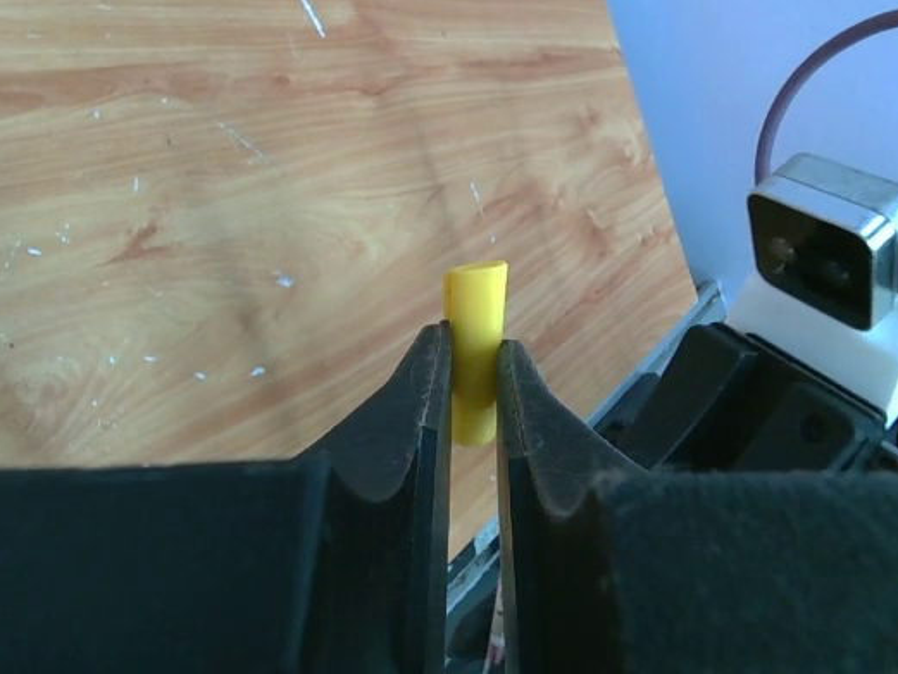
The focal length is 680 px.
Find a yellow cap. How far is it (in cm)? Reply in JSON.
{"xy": [474, 290], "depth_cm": 13.7}
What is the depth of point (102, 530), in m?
0.033
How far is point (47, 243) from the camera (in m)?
0.234
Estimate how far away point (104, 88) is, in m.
0.259
